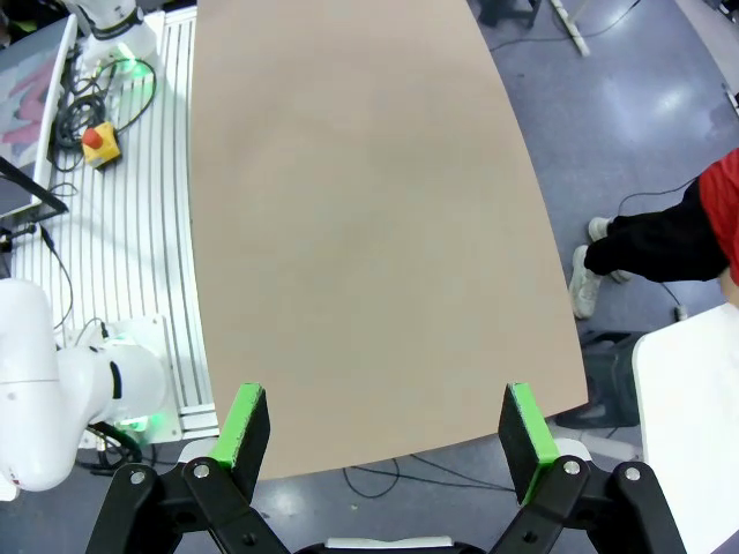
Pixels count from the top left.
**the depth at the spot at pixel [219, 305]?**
approximately 61.1 cm

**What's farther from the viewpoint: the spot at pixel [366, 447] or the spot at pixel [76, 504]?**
the spot at pixel [76, 504]

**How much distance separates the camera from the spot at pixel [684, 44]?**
approximately 207.7 cm

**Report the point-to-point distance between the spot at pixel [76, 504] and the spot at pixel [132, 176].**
approximately 134.0 cm

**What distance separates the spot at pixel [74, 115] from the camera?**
approximately 77.9 cm

